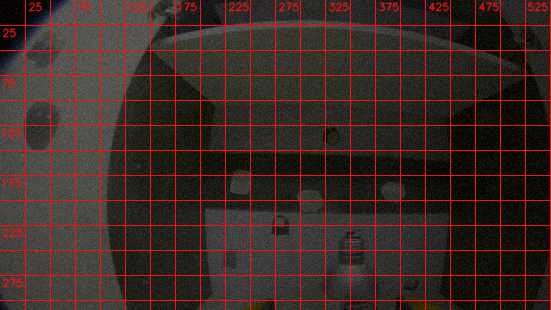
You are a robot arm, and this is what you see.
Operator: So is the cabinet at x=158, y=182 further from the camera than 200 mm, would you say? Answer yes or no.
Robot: yes
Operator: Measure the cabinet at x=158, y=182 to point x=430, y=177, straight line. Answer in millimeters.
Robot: 474 mm
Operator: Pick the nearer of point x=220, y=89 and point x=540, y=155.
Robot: point x=540, y=155
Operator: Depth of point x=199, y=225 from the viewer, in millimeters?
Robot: 428 mm
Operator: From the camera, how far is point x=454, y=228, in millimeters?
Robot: 351 mm
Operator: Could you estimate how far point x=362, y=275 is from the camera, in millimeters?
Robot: 187 mm
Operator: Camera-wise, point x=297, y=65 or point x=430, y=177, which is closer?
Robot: point x=297, y=65
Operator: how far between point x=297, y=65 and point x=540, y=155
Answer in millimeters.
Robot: 349 mm
